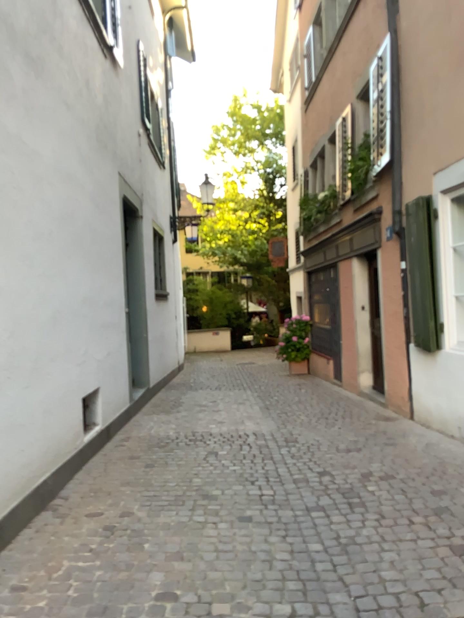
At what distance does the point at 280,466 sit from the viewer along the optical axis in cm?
421

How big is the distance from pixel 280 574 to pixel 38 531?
4.80ft

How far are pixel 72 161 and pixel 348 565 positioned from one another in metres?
3.83

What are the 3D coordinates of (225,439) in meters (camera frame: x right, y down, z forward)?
(-0.06, 1.34, 4.99)

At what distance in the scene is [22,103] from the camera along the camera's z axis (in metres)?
3.33

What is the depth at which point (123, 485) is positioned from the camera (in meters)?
3.74

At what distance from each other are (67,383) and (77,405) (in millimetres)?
338

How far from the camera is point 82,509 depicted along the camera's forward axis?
3.33 meters

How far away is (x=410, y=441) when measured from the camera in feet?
15.7

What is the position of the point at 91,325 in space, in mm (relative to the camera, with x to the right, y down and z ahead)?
(-1317, 224, 4828)

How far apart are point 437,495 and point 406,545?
2.57ft

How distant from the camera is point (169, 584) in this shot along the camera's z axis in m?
2.36

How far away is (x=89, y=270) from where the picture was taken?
15.9 ft

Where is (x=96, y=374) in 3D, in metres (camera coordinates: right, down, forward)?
(-1.30, 0.70, 4.92)

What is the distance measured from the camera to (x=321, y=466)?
4.20 meters

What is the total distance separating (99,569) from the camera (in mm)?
2527

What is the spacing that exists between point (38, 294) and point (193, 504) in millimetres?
1767

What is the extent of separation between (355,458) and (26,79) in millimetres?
3849
